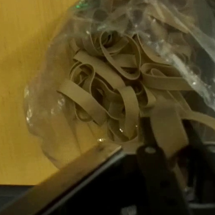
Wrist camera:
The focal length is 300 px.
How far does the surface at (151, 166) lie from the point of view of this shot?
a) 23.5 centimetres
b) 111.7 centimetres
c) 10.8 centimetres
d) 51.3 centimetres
c
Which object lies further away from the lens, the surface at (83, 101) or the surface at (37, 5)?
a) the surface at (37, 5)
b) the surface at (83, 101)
a
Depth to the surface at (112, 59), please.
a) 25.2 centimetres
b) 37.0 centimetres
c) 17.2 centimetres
a
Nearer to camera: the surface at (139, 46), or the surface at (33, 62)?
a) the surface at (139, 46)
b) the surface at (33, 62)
a
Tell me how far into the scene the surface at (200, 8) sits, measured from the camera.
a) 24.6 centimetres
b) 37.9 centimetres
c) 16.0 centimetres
a
